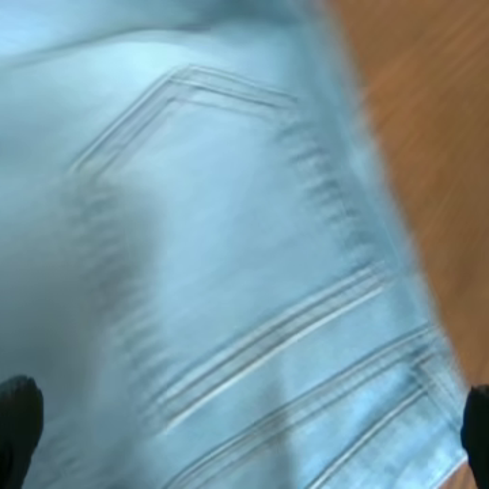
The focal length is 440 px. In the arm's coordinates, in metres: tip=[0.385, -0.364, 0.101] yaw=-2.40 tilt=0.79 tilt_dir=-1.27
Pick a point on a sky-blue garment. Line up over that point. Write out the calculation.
Sky-blue garment: pixel (110, 226)
Spot straight below the gripper: (157, 378)
Offset right in the image ≈ -0.025 m
Offset up in the image ≈ 0.065 m
Image right, in the arm's axes = (cos(yaw), sin(yaw)) = (cos(-2.40), sin(-2.40)) = (-0.737, -0.675)
Image up, in the arm's axes = (-sin(yaw), cos(yaw)) = (0.675, -0.737)
Move = offset right × image right + offset up × image up = -0.025 × (-0.737, -0.675) + 0.065 × (0.675, -0.737) = (0.062, -0.031) m
New position = tip + move = (0.385, -0.364) + (0.062, -0.031) = (0.447, -0.395) m
Length of the move = √(0.062² + (-0.031)²) = 0.069 m
Lined up before the move (within 0.02 m)? 0.069 ≥ 0.02, so no
